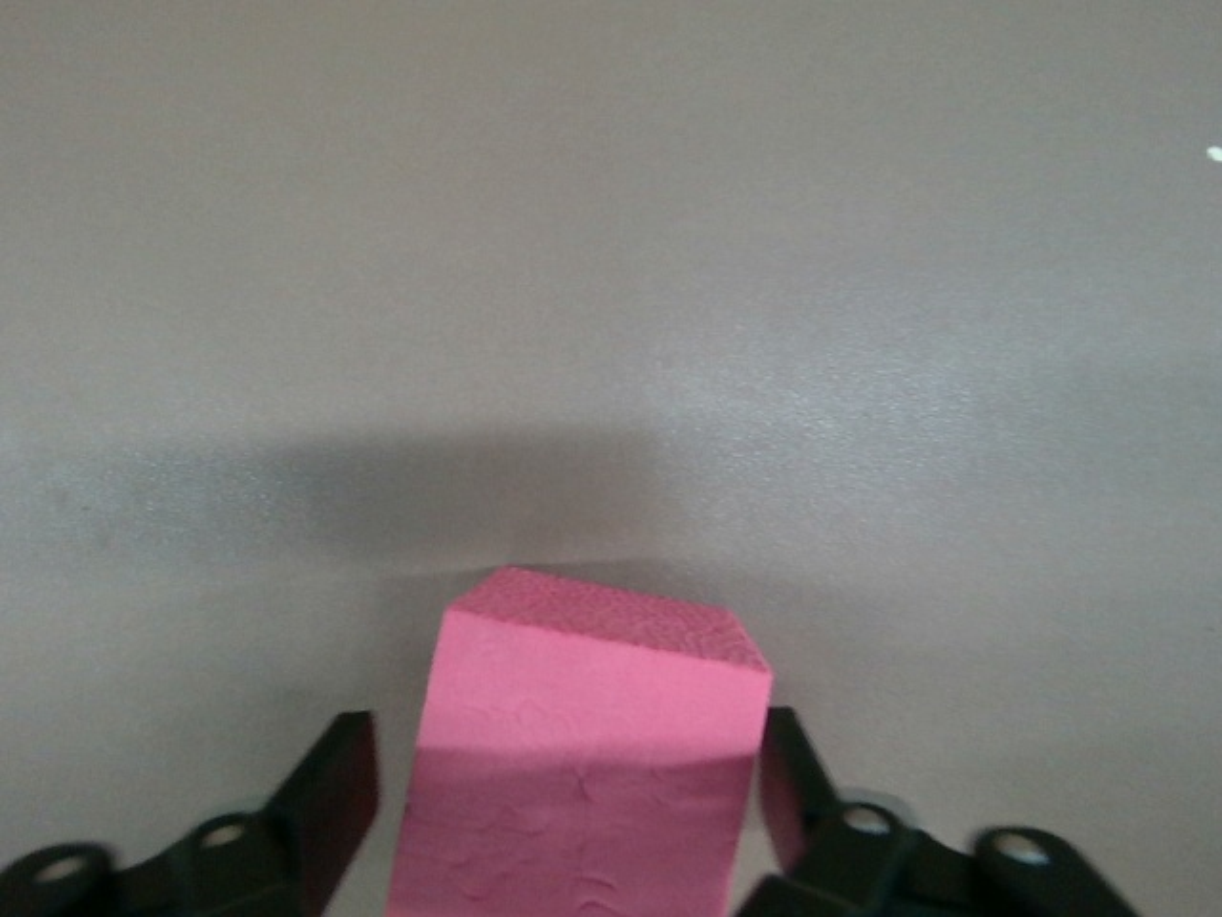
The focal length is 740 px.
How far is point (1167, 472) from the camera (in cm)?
18.4
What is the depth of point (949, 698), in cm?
18.6
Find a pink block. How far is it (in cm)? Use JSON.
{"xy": [592, 725], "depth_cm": 12.8}
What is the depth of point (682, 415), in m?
0.186
